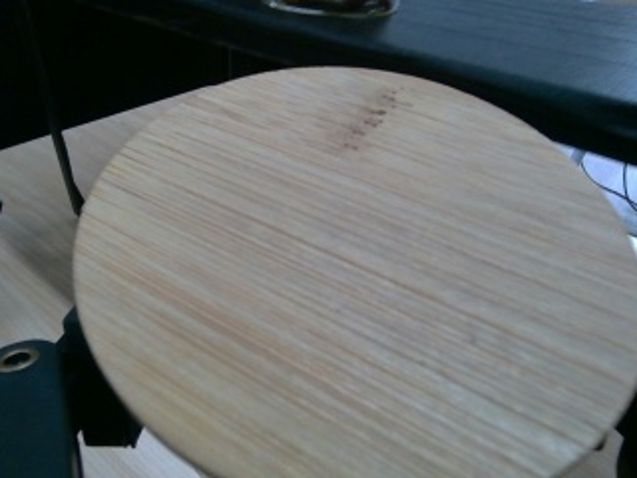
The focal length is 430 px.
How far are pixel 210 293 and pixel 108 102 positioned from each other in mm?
1531

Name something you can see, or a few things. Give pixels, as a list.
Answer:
- round bamboo lid [363,277]

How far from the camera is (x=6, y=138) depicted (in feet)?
3.79

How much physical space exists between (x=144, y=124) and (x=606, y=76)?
1.848 feet

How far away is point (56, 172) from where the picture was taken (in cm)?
46.5

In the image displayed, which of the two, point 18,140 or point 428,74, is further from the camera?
point 18,140

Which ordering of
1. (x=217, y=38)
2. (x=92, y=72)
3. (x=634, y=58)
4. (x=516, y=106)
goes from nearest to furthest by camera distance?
(x=516, y=106) → (x=634, y=58) → (x=217, y=38) → (x=92, y=72)

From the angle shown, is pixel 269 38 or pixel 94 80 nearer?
pixel 269 38

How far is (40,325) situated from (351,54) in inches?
11.34

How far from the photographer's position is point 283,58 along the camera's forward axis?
17.5 cm

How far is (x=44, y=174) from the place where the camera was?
1.510ft

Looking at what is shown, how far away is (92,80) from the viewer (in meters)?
1.28

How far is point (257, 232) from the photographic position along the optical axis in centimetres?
7.1

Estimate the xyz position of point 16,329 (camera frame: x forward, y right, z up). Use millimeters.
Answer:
(296, -218, -66)

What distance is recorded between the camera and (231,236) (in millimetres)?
70

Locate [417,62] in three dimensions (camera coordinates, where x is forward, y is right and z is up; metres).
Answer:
(0.147, 0.033, 0.059)

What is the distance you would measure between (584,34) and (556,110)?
8.9 cm

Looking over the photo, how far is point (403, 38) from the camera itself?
0.537ft
